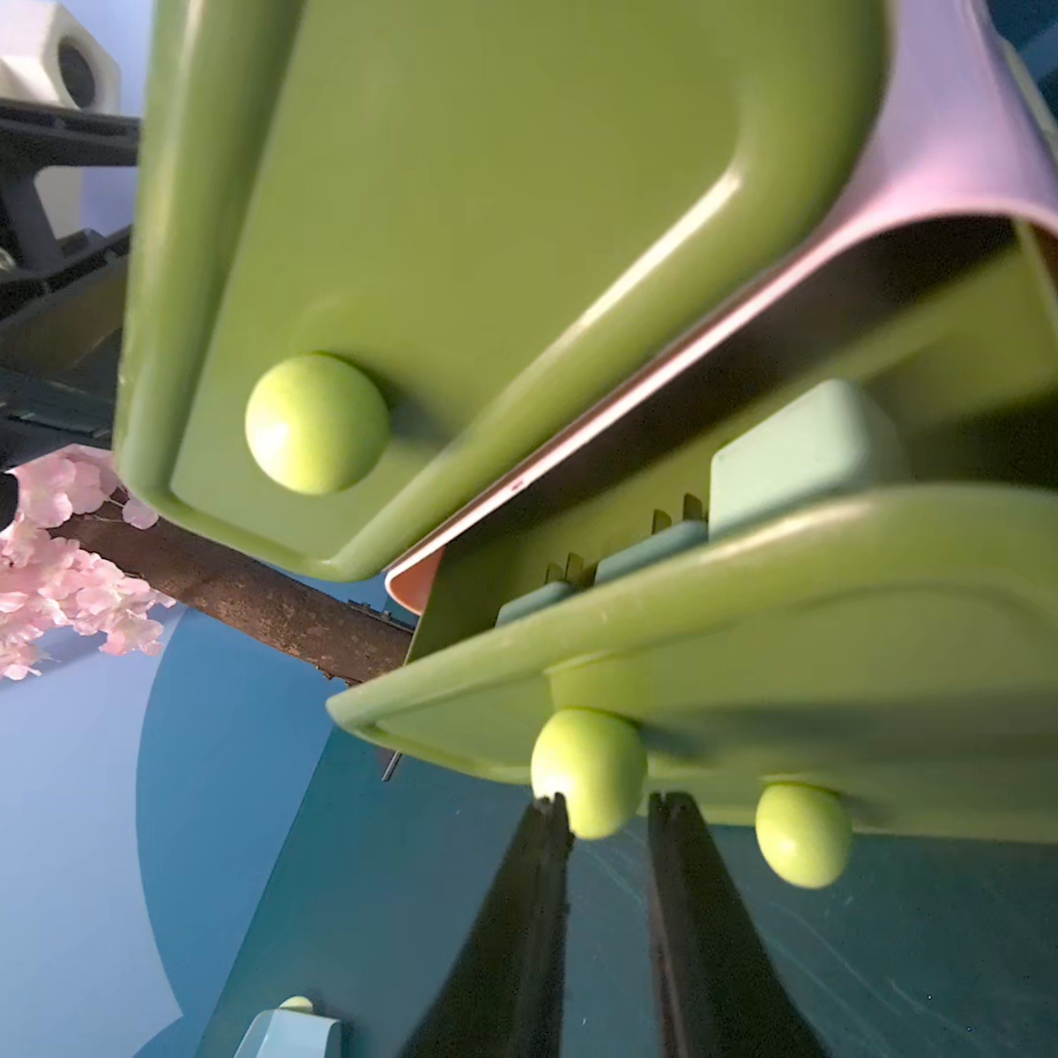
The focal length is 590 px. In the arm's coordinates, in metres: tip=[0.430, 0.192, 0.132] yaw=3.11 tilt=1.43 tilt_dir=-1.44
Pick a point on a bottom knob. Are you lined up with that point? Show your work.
Bottom knob: at (803, 834)
Going straight down, the gripper lands at: (975, 1009)
Error right in the image ≈ -0.002 m
Error up in the image ≈ 0.023 m
Image right, in the arm's axes = (cos(yaw), sin(yaw)) = (cos(3.11), sin(3.11)) = (-1.000, 0.032)
Image up, in the arm's axes = (-sin(yaw), cos(yaw)) = (-0.032, -1.000)
Move = error right · image right + error up · image up = -0.002 · (-1.000, 0.032) + 0.023 · (-0.032, -1.000) = (0.001, -0.023) m
Target = tip + move = (0.430, 0.192) + (0.001, -0.023) = (0.431, 0.169) m
Distance to move = √(0.001² + (-0.023)²) = 0.023 m
Lined up (within 0.02 m)? 0.023 ≥ 0.02, so no
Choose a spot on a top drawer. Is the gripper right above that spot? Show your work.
Top drawer: at (473, 274)
Going straight down, the gripper lands at: (975, 1009)
Error right in the image ≈ 0.042 m (as if seen from straight overhead; perspective puts the point's pixel left of the landing spot)
Error up in the image ≈ 0.041 m
Image right, in the arm's axes = (cos(yaw), sin(yaw)) = (cos(3.11), sin(3.11)) = (-1.000, 0.032)
Image up, in the arm's axes = (-sin(yaw), cos(yaw)) = (-0.032, -1.000)
Move = error right · image right + error up · image up = 0.042 · (-1.000, 0.032) + 0.041 · (-0.032, -1.000) = (-0.043, -0.040) m
Target = tip + move = (0.430, 0.192) + (-0.043, -0.040) = (0.387, 0.152) m
Distance to move = √((-0.043)² + (-0.040)²) = 0.059 m
Lined up (within 0.02 m)? 0.059 ≥ 0.02, so no
